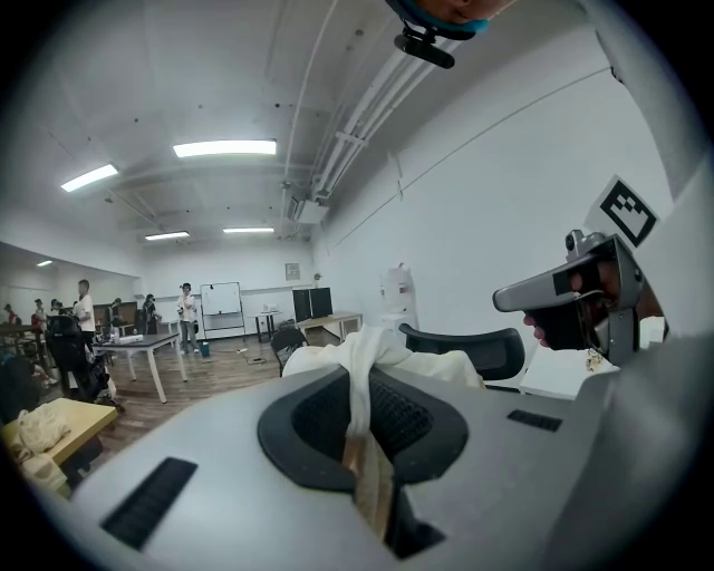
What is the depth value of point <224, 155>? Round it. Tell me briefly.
Estimated at 1.9 metres.
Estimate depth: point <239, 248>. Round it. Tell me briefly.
Close to 4.4 metres.
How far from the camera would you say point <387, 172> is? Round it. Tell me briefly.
1.8 metres or so.
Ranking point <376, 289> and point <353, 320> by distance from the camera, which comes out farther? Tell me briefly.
Probably point <353, 320>.
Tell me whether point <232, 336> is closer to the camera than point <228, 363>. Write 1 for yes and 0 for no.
0
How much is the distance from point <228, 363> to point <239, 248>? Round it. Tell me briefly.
About 3.3 metres.
